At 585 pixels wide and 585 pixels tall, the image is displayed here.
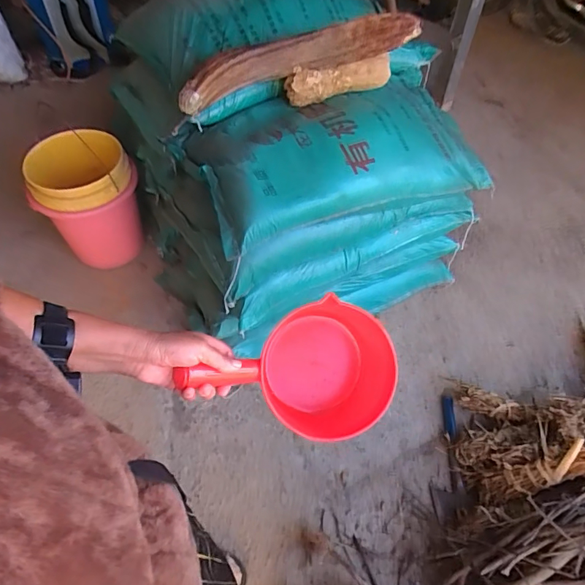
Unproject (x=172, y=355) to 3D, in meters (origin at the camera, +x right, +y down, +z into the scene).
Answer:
(-0.128, 0.067, 0.478)

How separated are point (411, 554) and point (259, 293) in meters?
0.780

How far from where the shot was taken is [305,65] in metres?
1.248

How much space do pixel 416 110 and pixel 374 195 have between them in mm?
365

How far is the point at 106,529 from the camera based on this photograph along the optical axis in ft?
0.837

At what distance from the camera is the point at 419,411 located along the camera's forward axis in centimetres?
136.9

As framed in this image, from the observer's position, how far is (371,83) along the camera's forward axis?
131.5 centimetres

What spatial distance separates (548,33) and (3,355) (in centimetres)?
286.7

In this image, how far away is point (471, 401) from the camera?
4.367 feet

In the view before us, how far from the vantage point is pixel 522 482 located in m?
1.145

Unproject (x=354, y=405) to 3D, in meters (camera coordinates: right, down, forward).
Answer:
(0.082, 0.149, 0.592)

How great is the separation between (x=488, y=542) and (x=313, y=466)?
1.536 feet

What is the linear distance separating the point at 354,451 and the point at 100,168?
44.47 inches

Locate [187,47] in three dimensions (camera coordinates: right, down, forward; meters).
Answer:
(-0.284, -0.658, 1.264)

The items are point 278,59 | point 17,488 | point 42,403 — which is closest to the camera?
point 17,488

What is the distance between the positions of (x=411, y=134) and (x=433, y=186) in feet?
0.520

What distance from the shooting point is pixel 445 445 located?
1.316 metres

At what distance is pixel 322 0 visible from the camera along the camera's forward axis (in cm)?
145.3

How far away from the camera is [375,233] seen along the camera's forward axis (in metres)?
1.356

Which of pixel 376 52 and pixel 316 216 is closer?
pixel 316 216

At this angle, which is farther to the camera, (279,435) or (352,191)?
(279,435)

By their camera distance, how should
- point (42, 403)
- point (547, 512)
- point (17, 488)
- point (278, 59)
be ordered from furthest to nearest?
1. point (278, 59)
2. point (547, 512)
3. point (42, 403)
4. point (17, 488)
